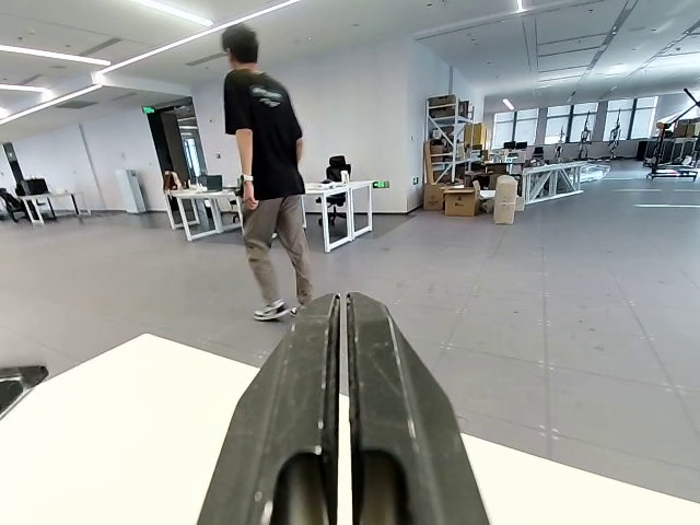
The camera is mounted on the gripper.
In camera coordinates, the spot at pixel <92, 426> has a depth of 44.5 cm.
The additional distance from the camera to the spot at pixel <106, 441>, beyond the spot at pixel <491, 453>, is 6.2 cm.
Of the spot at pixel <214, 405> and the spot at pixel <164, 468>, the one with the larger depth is the spot at pixel <214, 405>.
